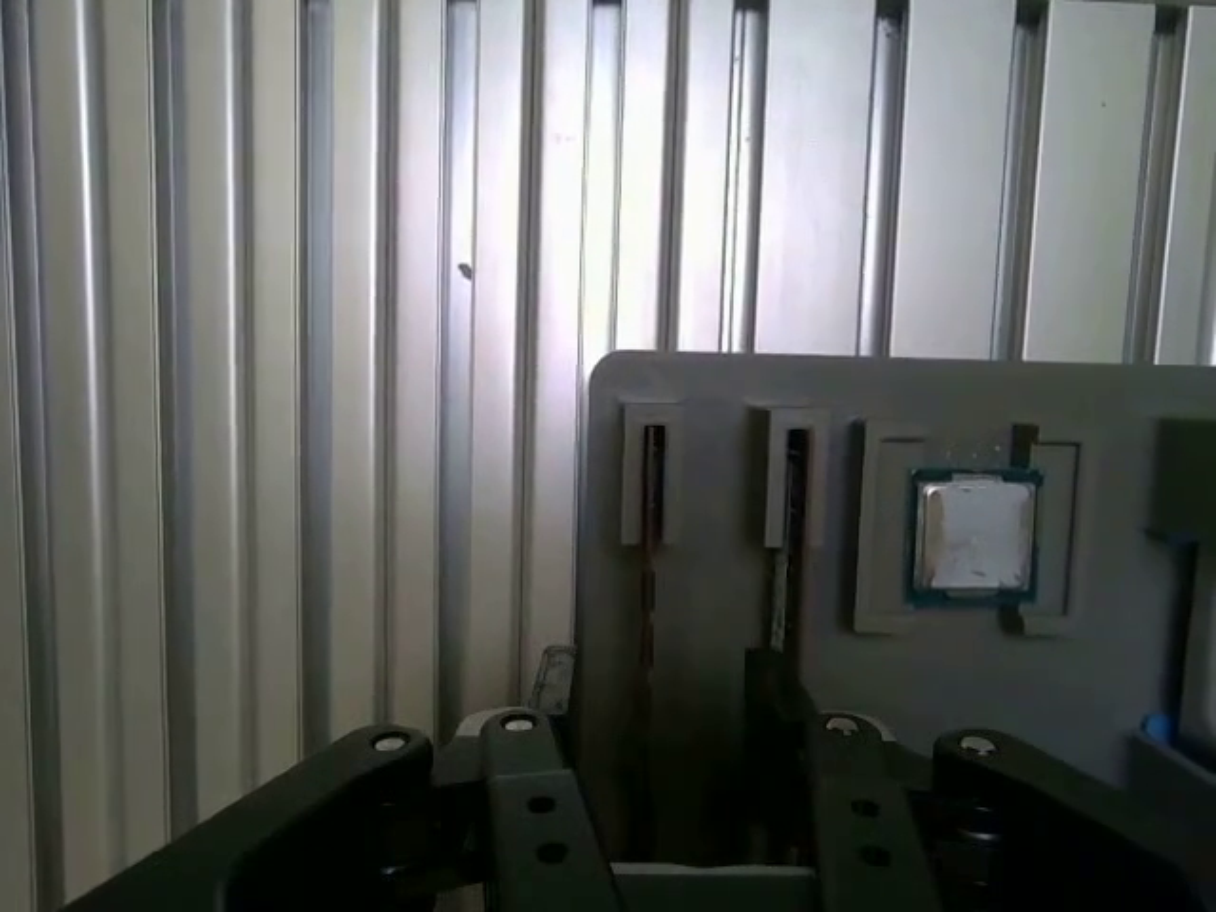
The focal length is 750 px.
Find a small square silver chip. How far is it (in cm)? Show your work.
Location: (973, 534)
Opposite edges: (909, 533), (1036, 536)
Apparent span = sqrt((1036 - 909)^2 + (536 - 533)^2) = 127 px
True span ≈ 3.5 cm
Depth = focal length * true span / apparent span = 750 * 3.5 / 127 = 20.7 cm
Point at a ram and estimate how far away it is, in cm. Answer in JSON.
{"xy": [646, 572], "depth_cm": 20.8}
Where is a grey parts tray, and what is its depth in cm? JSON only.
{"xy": [722, 399], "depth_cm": 20.6}
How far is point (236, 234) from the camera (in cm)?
20.7
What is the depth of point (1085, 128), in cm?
20.9
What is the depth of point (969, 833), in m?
0.10
